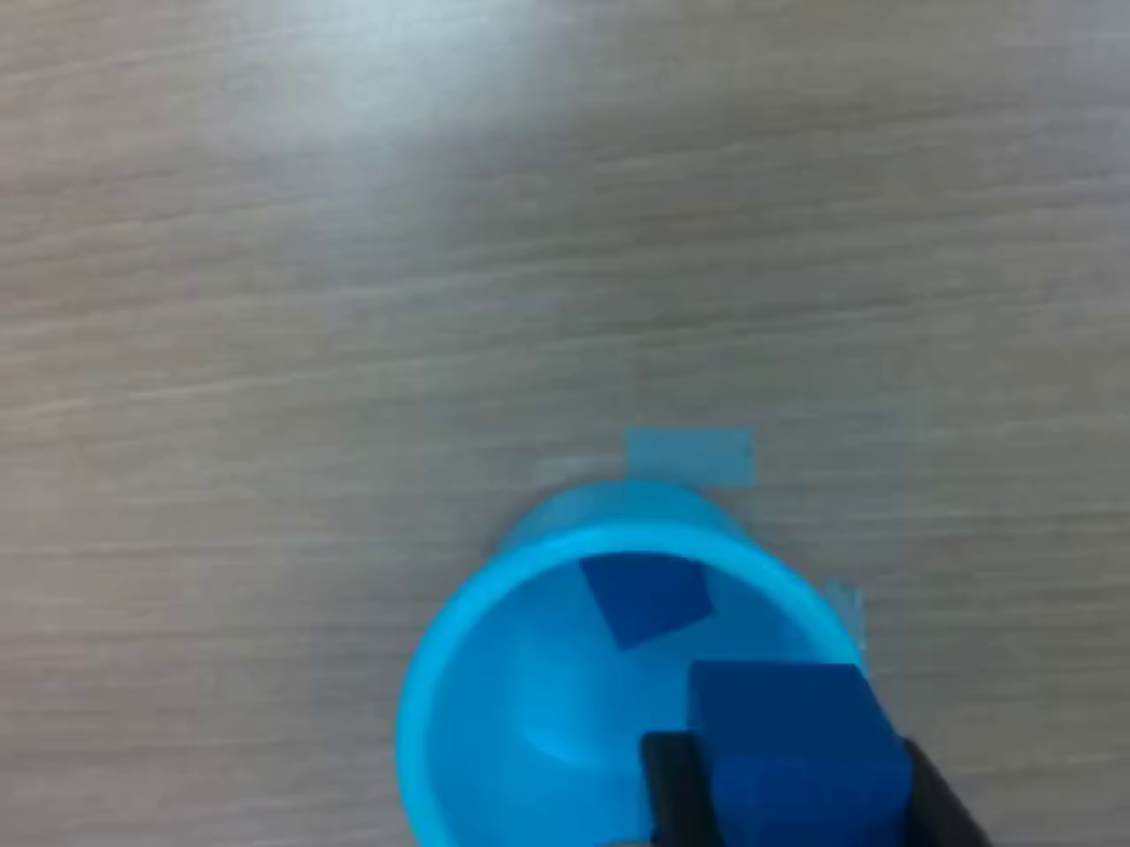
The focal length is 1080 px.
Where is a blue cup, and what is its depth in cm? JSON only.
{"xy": [527, 706], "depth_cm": 29.2}
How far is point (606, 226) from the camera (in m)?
0.276
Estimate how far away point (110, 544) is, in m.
0.296
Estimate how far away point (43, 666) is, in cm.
30.3
